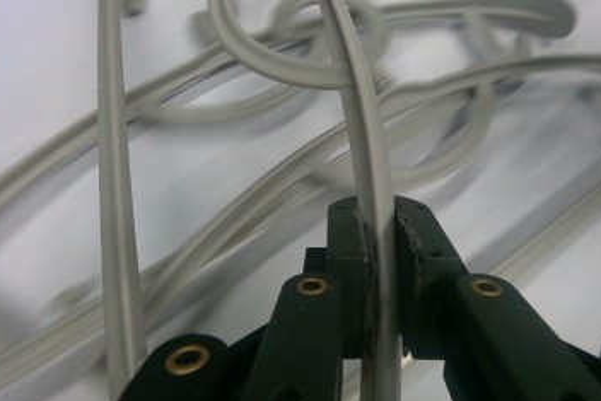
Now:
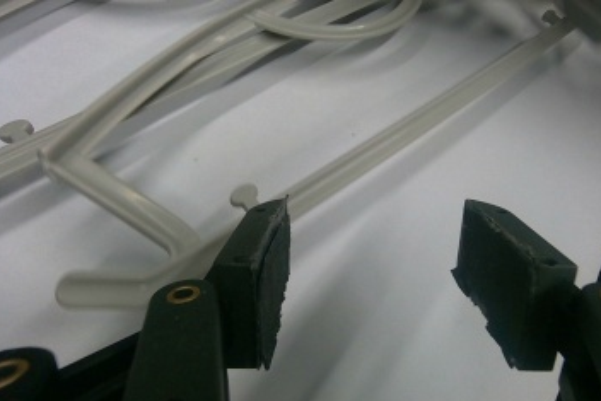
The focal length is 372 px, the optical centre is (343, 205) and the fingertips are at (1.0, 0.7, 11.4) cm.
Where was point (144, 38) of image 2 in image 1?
[192, 165]
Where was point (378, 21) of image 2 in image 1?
[438, 162]
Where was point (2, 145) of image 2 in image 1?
[58, 317]
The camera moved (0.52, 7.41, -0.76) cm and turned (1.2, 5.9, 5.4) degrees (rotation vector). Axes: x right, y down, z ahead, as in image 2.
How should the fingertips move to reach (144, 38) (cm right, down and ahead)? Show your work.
In image 1: (192, 165)
Lens distortion: small
With the camera's turn undone = (192, 165) rotated by (-1.2, -5.9, -5.4) degrees = (143, 188)
Shift in y = 188 − 38 = 150 px
Pixels from centre = 188 − 205 = -17 px
Depth = (focal length × move down − pixels from centre × move ahead) ÷ shift = (372 × 7.41 − (-17) × (-0.76)) ÷ 150 = (2756.52 − 12.92) ÷ 150 = 2743.6 ÷ 150 = 18.3 cm
Right of the camera = (x − centre x) × depth ÷ focal length = (144 − 343) × 18.3 ÷ 372 = -9.8 cm
Down from the camera = (y − centre y) × depth ÷ focal length = (38 − 205) × 18.3 ÷ 372 = -8.2 cm
Offset = (right, down, depth) − fingertips = (-9.8, -8.2, 18.3) − (1.0, 0.7, 11.4) = (-10.8, -8.9, 6.9) cm
Between the fingers? no
